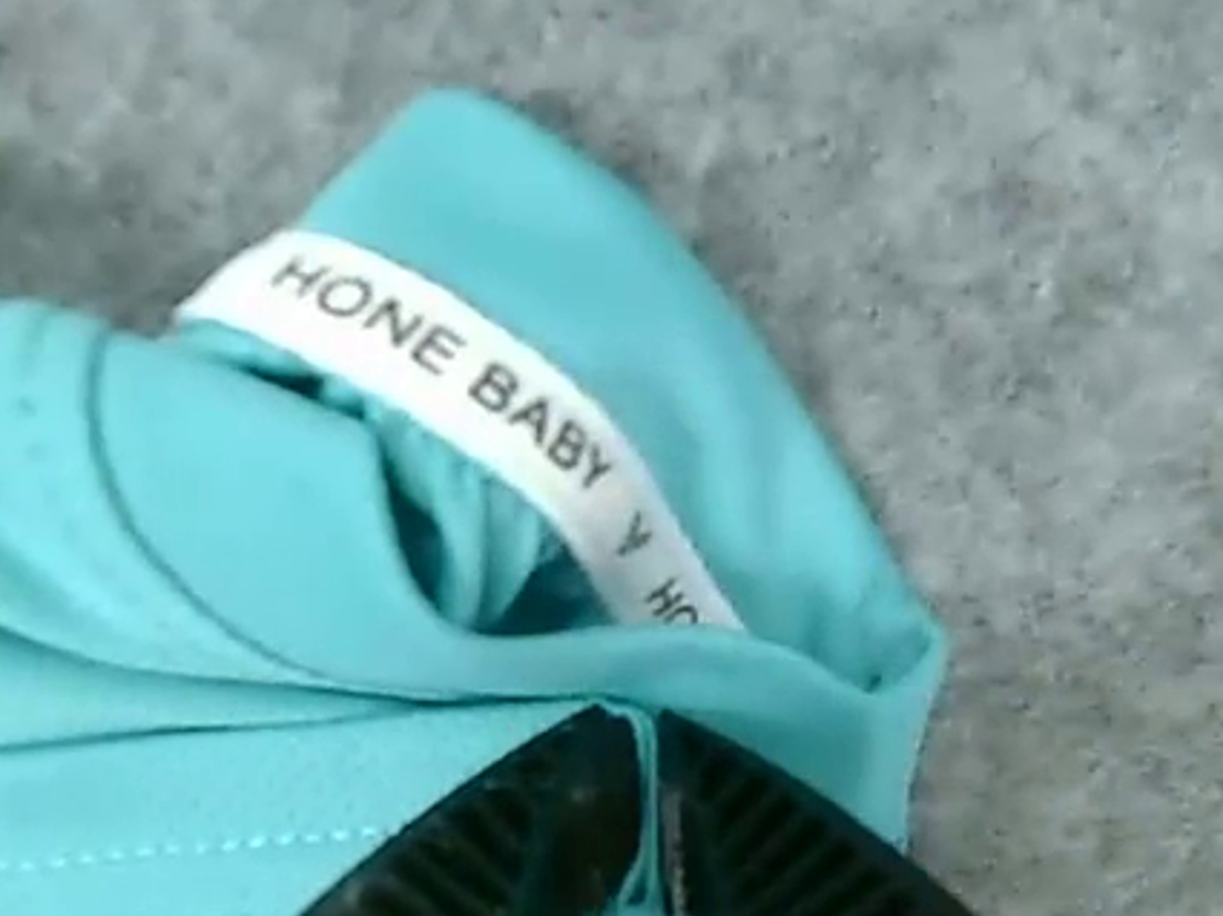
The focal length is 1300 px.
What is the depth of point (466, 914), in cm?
10.0
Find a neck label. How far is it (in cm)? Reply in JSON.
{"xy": [475, 409], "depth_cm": 11.1}
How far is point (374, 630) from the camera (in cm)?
11.8
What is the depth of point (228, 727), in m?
0.125
